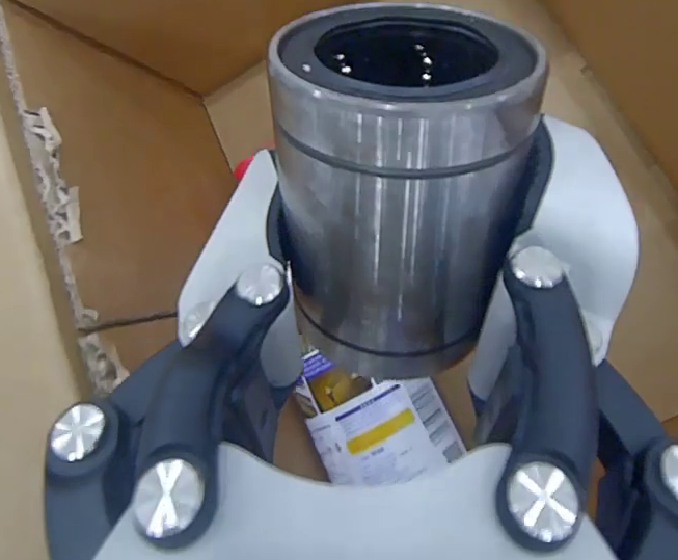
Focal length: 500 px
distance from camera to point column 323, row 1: 275 mm
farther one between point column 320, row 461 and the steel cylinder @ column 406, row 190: point column 320, row 461
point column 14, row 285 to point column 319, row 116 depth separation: 95 mm
